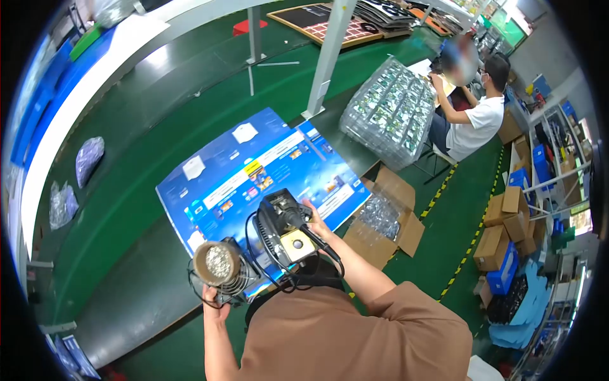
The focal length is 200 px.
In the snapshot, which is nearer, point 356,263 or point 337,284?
point 356,263

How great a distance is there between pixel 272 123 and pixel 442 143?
1.13 metres

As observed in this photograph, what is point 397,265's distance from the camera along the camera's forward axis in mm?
1314

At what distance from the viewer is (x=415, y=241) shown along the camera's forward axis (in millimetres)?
1373

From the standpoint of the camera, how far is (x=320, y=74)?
526mm

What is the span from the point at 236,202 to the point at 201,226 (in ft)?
0.48

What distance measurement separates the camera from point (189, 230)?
571 mm

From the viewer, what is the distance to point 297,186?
2.177ft

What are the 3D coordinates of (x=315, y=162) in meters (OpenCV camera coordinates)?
(0.034, -0.097, 0.693)

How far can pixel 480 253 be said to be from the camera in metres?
1.30

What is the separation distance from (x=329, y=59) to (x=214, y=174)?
0.52m

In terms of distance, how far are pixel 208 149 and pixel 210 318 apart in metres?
0.56

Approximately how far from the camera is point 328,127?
29.24 inches

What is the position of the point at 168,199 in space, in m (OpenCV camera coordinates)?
(-0.490, 0.034, 0.577)

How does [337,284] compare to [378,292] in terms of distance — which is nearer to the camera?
[378,292]

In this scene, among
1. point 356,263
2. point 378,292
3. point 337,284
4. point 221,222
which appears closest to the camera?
point 378,292

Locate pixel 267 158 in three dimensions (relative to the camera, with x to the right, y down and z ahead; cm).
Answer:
(-13.2, -10.8, 66.1)

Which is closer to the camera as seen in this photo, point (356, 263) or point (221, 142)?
point (356, 263)

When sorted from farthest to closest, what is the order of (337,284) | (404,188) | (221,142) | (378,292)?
(404,188) → (221,142) → (337,284) → (378,292)

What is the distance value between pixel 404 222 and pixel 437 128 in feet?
2.45

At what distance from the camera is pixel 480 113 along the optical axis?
2.175ft

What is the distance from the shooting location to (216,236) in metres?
0.58

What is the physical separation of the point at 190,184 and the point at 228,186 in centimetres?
15.1
